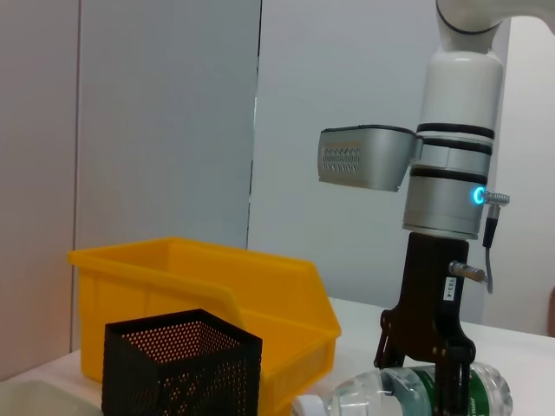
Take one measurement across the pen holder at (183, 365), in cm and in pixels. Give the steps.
Actual span ≈ 9.6 cm
Edges: (103, 362), (260, 362)
Apparent span = 260 − 103 = 157 px
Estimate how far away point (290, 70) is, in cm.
88.3
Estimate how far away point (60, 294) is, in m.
0.538
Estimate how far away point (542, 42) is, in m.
2.233
